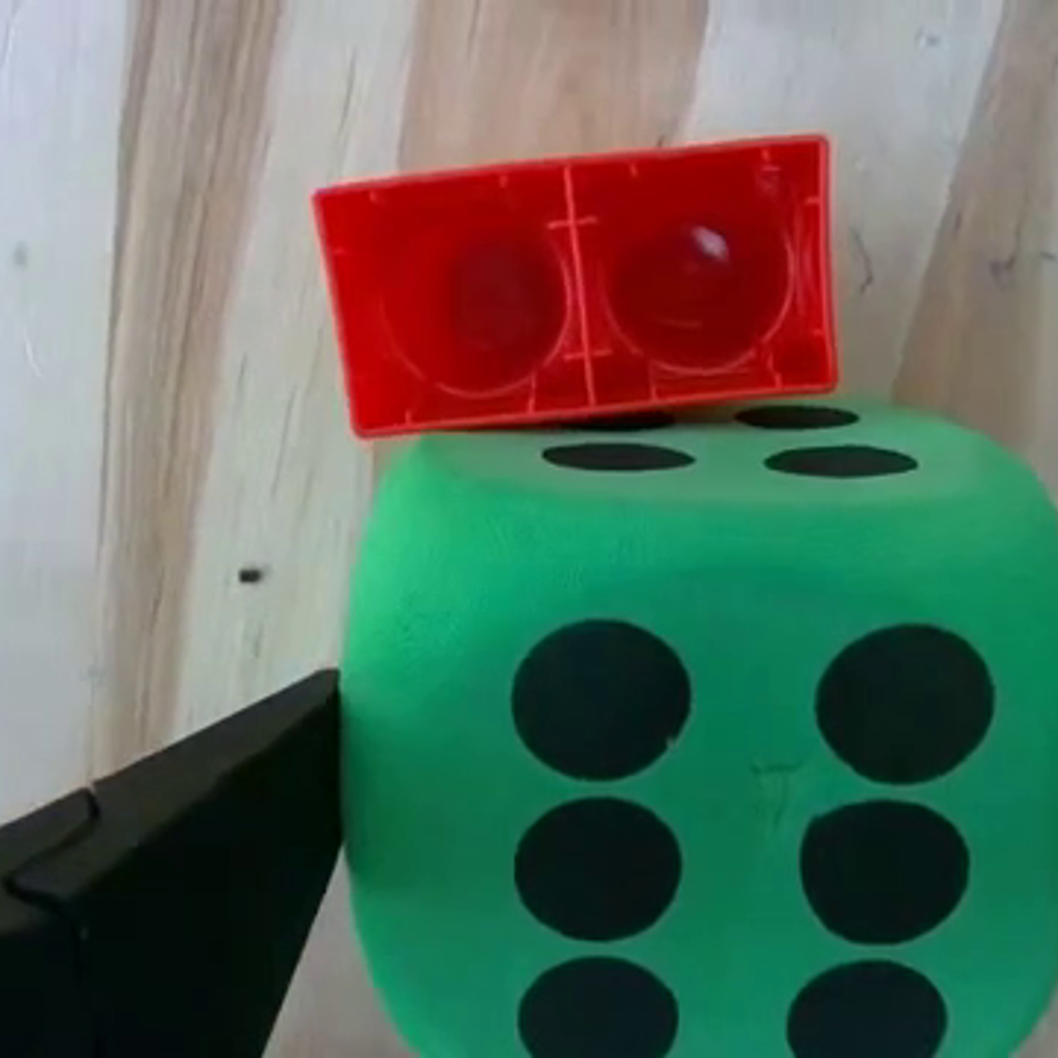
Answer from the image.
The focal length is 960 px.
How long is the red brick, measured along its longest visible side? Answer in centimetres. Answer in JSON.
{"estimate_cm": 6.0}

The red brick — how wide is it in reality? Answer in centimetres. Answer in JSON.
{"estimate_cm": 3.0}

distance the red brick @ x=580, y=277 and the green die @ x=724, y=736
Answer in centimetres. Answer in JSON.
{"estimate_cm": 5.9}

